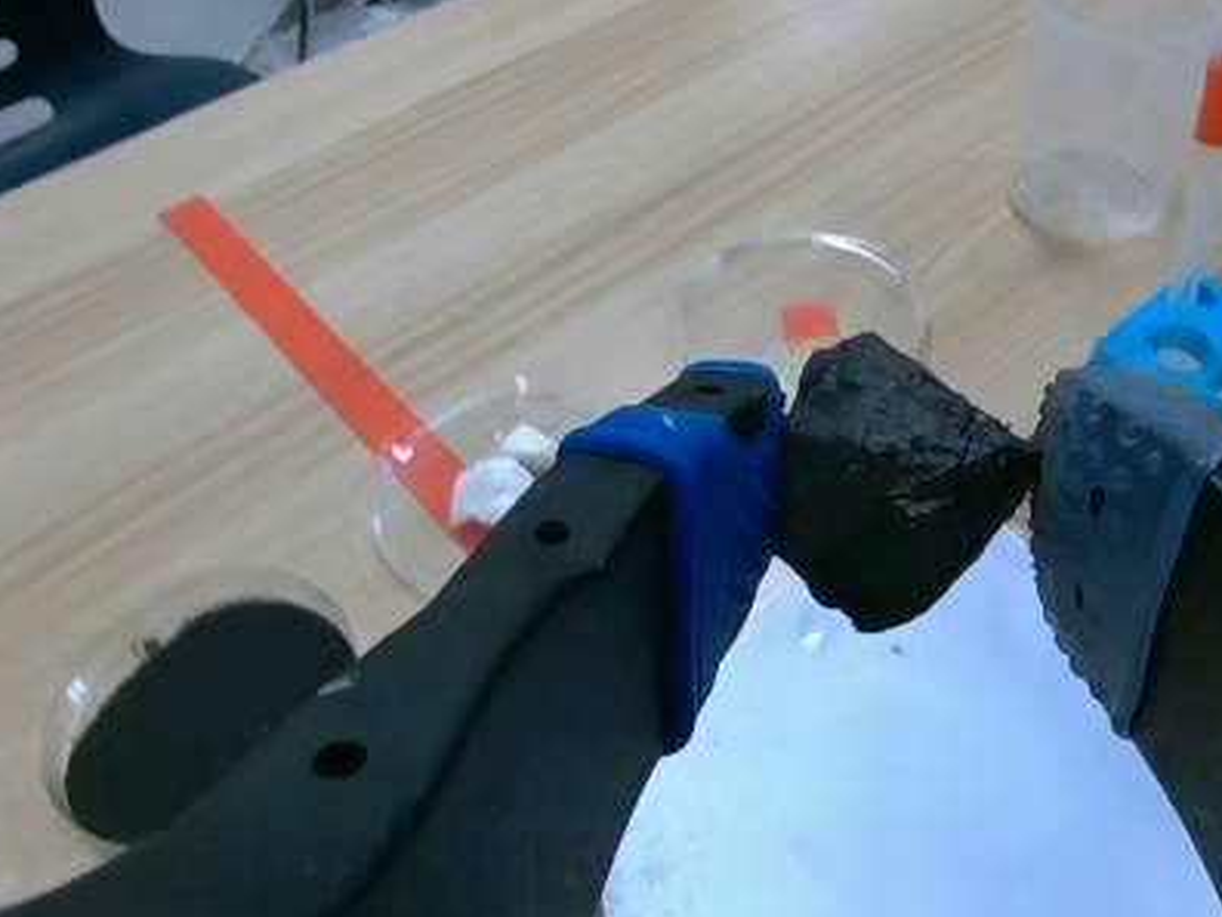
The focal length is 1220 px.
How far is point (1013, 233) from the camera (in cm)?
49.4
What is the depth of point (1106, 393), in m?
0.130
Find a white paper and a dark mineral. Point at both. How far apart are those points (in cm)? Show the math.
White paper: pixel (908, 896), depth ≈ 31.5 cm
Dark mineral: pixel (902, 477), depth ≈ 13.7 cm
Offset across the image ≈ 12.1 cm
Depth offset = 31.5 - 13.7 = 17.8 cm
Total distance = √(offset across the image² + depth offset²) = √(12.1² + 17.8²) = 21.5 cm
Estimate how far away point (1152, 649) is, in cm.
12.1
